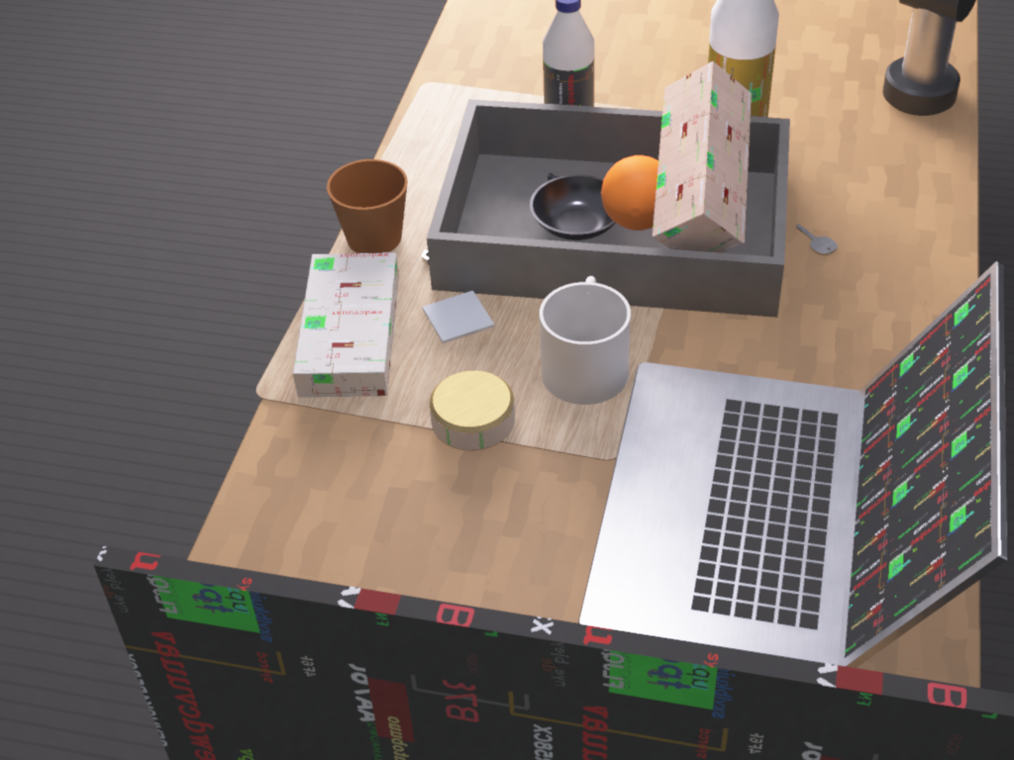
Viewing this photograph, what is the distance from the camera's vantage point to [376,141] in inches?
111.66

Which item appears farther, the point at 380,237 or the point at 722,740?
the point at 380,237

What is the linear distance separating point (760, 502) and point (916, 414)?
16.5cm

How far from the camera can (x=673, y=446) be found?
1.434 meters

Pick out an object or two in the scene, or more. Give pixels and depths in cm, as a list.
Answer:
- bottle (568, 57): 169.8 cm
- key (819, 242): 165.5 cm

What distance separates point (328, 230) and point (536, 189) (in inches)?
38.58

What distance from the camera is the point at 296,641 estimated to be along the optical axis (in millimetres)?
1220

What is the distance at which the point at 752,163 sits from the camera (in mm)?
1740

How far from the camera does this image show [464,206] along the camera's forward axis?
1723 mm

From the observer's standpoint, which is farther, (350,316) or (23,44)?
(23,44)

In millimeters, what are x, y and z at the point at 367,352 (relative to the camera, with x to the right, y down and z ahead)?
(-143, -28, 1508)

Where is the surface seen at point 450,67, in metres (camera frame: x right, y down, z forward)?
(-0.075, -0.413, 1.937)

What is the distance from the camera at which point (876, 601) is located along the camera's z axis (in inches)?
48.80

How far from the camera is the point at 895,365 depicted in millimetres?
1426

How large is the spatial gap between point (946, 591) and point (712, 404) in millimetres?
382

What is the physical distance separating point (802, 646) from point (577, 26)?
78.5 cm

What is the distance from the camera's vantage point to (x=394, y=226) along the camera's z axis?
164.7 centimetres
